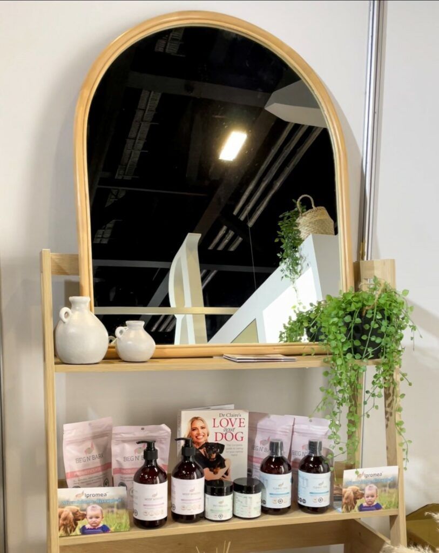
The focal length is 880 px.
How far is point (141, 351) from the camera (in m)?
1.932
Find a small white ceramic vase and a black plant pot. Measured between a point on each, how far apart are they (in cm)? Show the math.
Small white ceramic vase: at (80, 334), depth ≈ 187.5 cm
Black plant pot: at (370, 334), depth ≈ 201.4 cm
Difference in the image plane ≈ 63.9 cm
Depth difference = 201.4 - 187.5 = 13.9 cm
Straight-line distance = √(difference in the image plane² + depth difference²) = √(63.9² + 13.9²) = 65.4 cm
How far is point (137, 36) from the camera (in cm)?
209.1
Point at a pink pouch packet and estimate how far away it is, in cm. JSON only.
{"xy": [301, 442], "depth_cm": 208.2}
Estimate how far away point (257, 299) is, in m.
2.135
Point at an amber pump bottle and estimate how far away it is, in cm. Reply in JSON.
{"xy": [187, 486], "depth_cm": 193.2}
